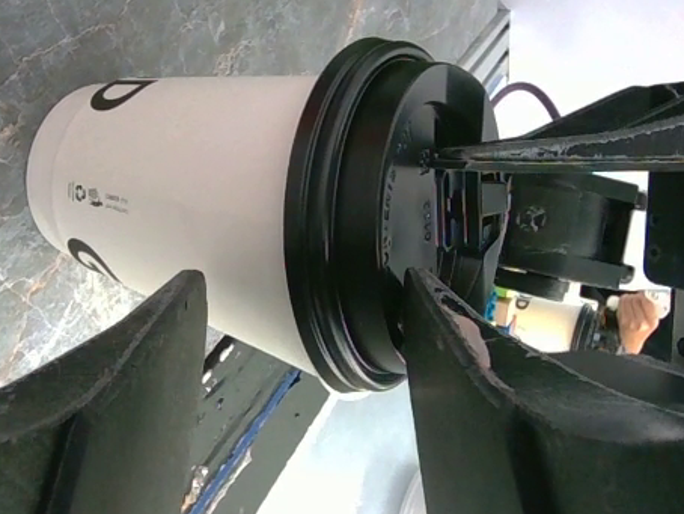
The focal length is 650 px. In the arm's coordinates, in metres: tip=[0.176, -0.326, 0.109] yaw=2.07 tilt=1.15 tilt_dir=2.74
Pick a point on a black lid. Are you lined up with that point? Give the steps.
Black lid: pixel (400, 104)
Where the gripper would land if it went straight down: (301, 285)
Error right in the picture ≈ 0.014 m
Error up in the picture ≈ 0.042 m
Picture right, in the arm's axes = (cos(yaw), sin(yaw)) = (cos(2.07), sin(2.07)) = (-0.479, 0.878)
Picture up, in the arm's axes = (-sin(yaw), cos(yaw)) = (-0.878, -0.479)
Move = error right * picture right + error up * picture up = 0.014 * (-0.479, 0.878) + 0.042 * (-0.878, -0.479) = (-0.044, -0.008) m
Target = tip + move = (0.176, -0.326) + (-0.044, -0.008) = (0.132, -0.334) m
Distance to move = sqrt((-0.044)^2 + (-0.008)^2) = 0.045 m
Lined up (within 0.02 m)? 0.045 >= 0.02, so no
